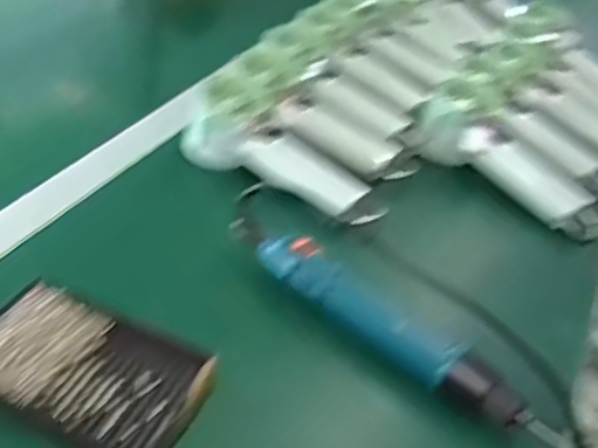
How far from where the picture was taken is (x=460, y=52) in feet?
2.913

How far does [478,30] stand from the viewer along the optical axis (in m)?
0.986

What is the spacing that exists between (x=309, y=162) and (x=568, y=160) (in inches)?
10.36

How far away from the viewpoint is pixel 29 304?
1.457 feet

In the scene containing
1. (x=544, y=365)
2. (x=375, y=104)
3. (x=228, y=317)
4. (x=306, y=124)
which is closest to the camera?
(x=544, y=365)

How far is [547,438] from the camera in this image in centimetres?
44.4

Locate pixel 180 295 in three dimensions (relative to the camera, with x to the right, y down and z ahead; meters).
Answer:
(-0.091, 0.055, 0.544)

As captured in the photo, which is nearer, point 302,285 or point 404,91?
point 302,285

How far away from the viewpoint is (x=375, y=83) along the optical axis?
789 millimetres

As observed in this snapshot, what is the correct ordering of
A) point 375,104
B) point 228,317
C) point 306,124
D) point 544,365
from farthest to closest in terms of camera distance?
point 375,104, point 306,124, point 228,317, point 544,365

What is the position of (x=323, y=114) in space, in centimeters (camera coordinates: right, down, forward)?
(2.3, -10.5, 69.3)

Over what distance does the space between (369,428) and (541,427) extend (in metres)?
0.115

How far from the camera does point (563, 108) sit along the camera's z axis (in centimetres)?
77.8

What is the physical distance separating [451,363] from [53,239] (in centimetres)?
31.1

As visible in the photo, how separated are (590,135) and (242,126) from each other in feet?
1.194

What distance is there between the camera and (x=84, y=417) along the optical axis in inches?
15.81

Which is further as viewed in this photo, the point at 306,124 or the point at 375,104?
the point at 375,104

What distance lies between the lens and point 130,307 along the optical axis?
1.822 feet

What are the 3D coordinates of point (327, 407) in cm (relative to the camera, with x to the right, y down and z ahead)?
(2.0, 13.2, 51.6)

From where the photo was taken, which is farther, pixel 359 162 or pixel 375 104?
pixel 375 104

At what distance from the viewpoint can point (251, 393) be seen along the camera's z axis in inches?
21.06

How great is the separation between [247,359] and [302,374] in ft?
0.145

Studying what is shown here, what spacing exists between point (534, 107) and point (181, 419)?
0.527m
